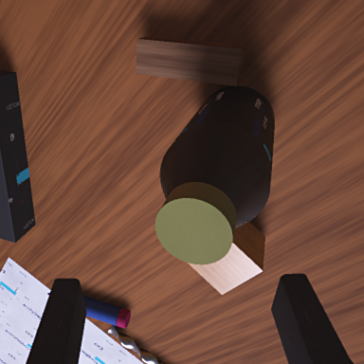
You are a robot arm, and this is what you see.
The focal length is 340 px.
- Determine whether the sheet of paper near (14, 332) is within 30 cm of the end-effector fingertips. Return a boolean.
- False
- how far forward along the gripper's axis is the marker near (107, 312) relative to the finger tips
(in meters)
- 0.129 m.
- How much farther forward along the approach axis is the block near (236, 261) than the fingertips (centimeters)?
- 8.5 cm.
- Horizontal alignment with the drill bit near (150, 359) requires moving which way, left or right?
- Left.
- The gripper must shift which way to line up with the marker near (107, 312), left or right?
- Left.
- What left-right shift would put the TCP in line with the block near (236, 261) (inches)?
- Right 2.0 in.
